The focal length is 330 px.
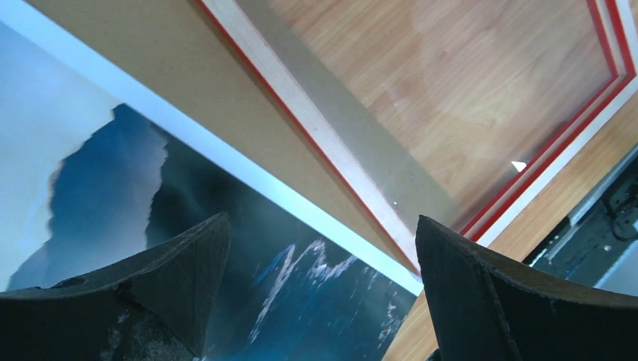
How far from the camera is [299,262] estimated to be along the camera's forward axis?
274 millimetres

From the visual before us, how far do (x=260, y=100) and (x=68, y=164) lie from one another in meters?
0.125

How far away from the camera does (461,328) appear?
0.100m

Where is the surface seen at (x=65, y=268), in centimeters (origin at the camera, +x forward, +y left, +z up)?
(20.2, 16.3, -5.3)

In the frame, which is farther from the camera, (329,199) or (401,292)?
(401,292)

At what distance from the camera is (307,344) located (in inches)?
11.58

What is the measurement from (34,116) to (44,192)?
0.143 feet

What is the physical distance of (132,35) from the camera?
19.5 centimetres

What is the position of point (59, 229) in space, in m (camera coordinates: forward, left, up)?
(0.197, 0.163, -0.028)

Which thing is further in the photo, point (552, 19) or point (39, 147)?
point (552, 19)

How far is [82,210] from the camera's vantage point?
0.200m

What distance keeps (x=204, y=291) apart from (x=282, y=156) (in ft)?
0.476

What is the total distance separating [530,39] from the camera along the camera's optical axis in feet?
1.049

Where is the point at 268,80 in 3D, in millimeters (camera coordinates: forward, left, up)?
(220, 38, 70)

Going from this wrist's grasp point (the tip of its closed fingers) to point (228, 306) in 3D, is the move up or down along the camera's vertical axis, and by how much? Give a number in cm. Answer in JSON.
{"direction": "down", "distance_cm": 7.9}

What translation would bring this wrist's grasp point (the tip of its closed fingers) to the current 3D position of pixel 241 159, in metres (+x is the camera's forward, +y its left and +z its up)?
(0.087, 0.060, 0.035)

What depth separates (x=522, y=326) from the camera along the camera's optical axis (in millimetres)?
70

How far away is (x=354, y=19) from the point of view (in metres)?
0.262

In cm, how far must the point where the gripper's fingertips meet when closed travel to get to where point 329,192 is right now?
12.4

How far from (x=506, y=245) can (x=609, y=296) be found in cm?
34.7

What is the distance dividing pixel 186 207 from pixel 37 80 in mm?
109

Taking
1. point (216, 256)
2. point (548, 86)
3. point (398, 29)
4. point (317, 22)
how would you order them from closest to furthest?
point (216, 256) → point (317, 22) → point (398, 29) → point (548, 86)

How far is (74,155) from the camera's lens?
0.193m

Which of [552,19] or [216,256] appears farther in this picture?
[552,19]

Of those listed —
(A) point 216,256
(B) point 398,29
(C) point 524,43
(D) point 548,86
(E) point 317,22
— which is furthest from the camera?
(D) point 548,86

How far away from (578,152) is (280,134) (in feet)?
1.165

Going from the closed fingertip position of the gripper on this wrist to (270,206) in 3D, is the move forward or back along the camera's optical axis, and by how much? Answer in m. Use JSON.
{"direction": "forward", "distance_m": 0.103}
